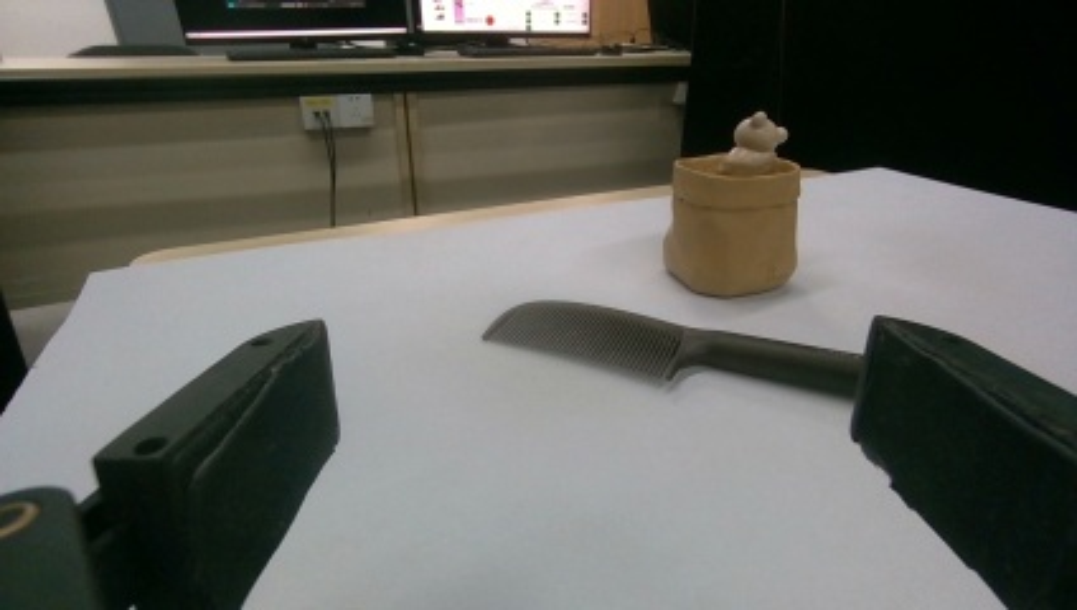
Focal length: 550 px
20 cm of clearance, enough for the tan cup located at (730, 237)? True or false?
True
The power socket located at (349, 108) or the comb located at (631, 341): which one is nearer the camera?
The comb
